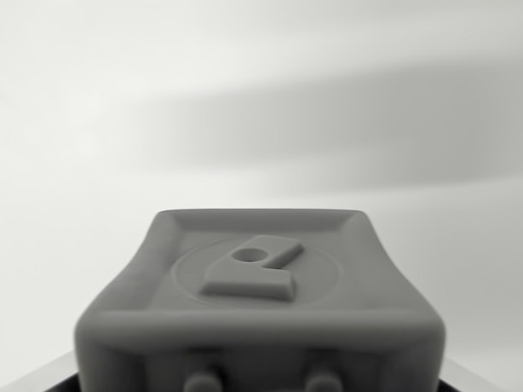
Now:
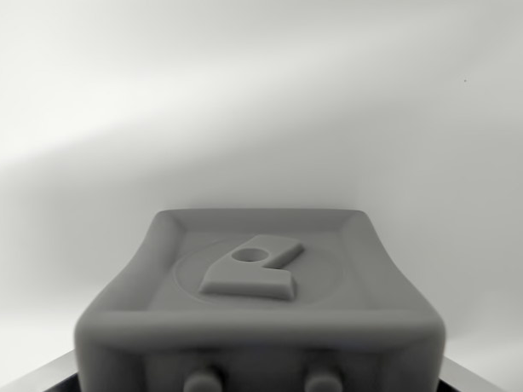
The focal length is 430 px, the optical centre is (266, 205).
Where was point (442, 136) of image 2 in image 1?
[233, 151]
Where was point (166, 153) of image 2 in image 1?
[118, 138]
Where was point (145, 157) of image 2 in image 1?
[109, 138]
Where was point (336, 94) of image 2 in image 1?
[191, 127]
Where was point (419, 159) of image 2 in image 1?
[224, 159]
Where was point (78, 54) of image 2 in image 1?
[88, 92]
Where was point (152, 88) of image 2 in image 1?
[116, 111]
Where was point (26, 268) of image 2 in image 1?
[48, 178]
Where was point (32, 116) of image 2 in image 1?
[64, 113]
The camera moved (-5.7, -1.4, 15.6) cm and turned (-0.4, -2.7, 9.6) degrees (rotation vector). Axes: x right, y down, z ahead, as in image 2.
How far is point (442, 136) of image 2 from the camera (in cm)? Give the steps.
Match in image 1: (233, 151)
Lens distortion: small
Without the rotation = (233, 151) rotated by (0.4, 2.7, -9.6) degrees = (244, 153)
Shift in x = 244 - 442 = -198 px
Pixels from centre = 244 - 266 = -22 px
Depth = (focal length * move right - pixels from centre * move ahead) / shift = (430 * (-5.7) - (-22) * 15.6) / (-198) = (-2451 - (-343.2)) / (-198) = -2107.8 / (-198) = 10.6 cm
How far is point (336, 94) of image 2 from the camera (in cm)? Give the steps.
Match in image 1: (191, 127)
Lens distortion: small
Without the rotation = (191, 127) rotated by (0.4, 2.7, -9.6) degrees = (199, 136)
Shift in x = 199 - 336 = -137 px
Pixels from centre = 199 - 266 = -67 px
Depth = (focal length * move right - pixels from centre * move ahead) / shift = (430 * (-5.7) - (-67) * 15.6) / (-137) = (-2451 - (-1045.2)) / (-137) = -1405.8 / (-137) = 10.3 cm
